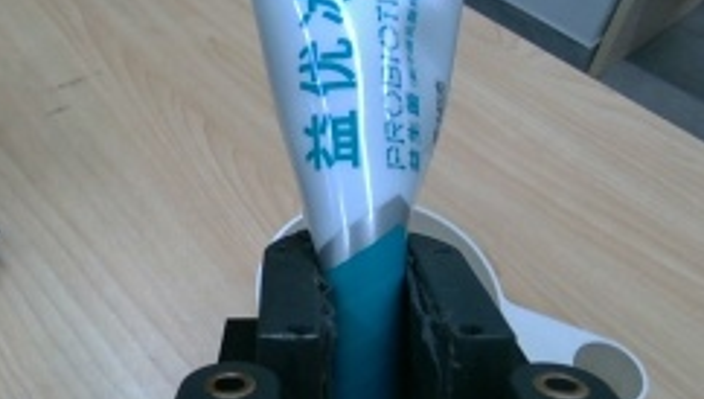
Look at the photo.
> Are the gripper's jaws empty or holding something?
They are holding something between them.
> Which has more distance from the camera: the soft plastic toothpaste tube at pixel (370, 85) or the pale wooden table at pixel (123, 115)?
pale wooden table
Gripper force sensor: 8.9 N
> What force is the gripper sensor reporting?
The gripper force sensor reports 8.9 N.
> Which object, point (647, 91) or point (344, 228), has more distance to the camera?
point (647, 91)
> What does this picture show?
It shows a black gripper holding a printed white and teal tube above a light wooden surface.
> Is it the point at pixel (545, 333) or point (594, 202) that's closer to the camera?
point at pixel (545, 333)
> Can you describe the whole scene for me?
A black two-jawed gripper is pinching a white and teal tube with Chinese characters and the letters PROBIOTI on it. Behind the jaws is a round white object with a tab that has a round mark or hole in it. The surface below is pale wood, and a grey area shows in the top right corner.
